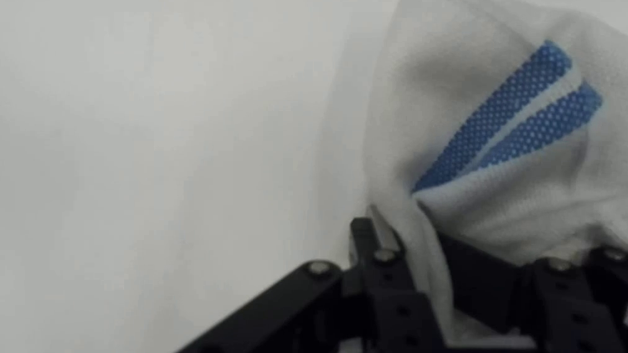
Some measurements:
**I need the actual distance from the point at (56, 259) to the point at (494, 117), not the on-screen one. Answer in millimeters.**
approx. 240 millimeters

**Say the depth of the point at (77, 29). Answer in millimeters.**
approx. 273 millimeters

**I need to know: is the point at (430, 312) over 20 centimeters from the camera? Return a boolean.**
false

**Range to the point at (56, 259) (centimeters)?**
approx. 25.7 centimeters

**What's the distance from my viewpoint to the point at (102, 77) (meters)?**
approx. 0.259 meters

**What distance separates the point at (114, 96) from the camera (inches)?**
approx. 9.9 inches

